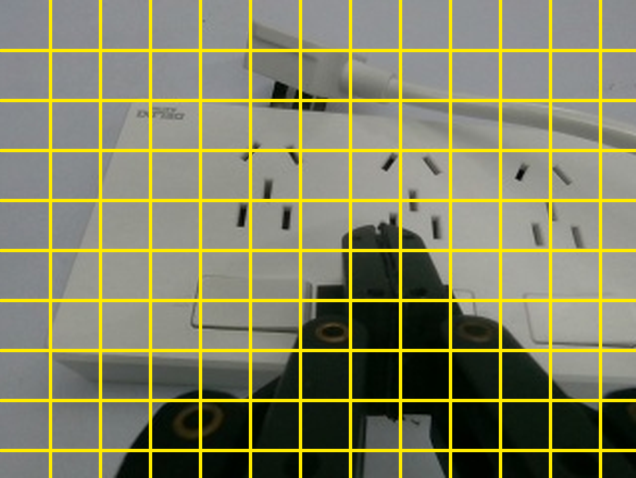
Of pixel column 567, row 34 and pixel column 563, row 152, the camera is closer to pixel column 563, row 152.
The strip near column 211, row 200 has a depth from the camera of 128 millimetres.
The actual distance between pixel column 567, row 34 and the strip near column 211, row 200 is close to 206 millimetres.
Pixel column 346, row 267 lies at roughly 88 millimetres from the camera.
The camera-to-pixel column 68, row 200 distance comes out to 155 millimetres.
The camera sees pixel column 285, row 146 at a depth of 139 millimetres.
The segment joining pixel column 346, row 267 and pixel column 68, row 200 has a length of 117 millimetres.
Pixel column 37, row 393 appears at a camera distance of 124 millimetres.
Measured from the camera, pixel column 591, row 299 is 117 millimetres away.
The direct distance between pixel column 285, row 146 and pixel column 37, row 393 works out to 101 millimetres.
